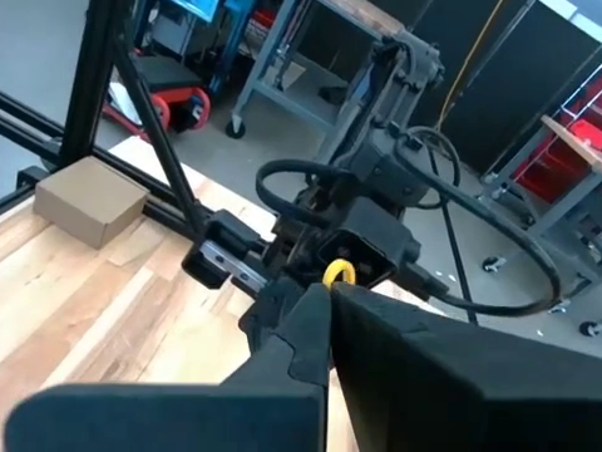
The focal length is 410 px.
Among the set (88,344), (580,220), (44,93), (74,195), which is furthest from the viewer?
(580,220)

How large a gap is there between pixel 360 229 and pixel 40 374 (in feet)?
1.174

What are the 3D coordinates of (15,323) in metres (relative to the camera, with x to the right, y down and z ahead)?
(-0.303, 0.103, 0.417)

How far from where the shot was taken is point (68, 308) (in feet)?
1.507

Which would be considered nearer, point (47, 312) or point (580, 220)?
point (47, 312)

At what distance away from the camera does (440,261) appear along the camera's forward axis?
272.8cm

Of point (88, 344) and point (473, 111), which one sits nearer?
point (88, 344)

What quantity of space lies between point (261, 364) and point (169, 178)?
22.30 inches

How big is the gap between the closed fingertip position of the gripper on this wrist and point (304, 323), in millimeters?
30

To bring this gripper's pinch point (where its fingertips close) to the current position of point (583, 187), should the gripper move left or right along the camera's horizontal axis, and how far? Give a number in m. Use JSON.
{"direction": "right", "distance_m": 1.837}

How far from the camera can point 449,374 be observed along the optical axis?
4.9cm

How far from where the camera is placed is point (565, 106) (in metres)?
3.844

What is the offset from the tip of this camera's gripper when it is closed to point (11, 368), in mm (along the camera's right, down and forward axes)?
(-292, 121, 276)

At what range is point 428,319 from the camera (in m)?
0.072

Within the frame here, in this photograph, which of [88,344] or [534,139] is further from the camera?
[534,139]

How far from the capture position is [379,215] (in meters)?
0.270

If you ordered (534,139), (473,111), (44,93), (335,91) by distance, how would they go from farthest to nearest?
1. (473,111)
2. (534,139)
3. (335,91)
4. (44,93)

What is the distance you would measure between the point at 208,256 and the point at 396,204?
0.145 metres

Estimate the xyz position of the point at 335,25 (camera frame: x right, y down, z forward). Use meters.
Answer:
(0.290, -1.704, 3.461)

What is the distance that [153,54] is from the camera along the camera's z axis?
2417 millimetres

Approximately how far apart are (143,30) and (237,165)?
1.016m

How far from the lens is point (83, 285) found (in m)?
0.490

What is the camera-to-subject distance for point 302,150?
2892 millimetres

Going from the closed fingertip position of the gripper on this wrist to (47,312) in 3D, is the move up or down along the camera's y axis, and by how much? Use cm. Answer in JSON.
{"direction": "down", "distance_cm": 7.7}

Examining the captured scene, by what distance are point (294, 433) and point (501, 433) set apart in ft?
0.059

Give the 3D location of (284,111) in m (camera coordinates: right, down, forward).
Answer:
(-0.140, -0.925, 3.275)

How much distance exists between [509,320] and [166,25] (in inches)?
109.74
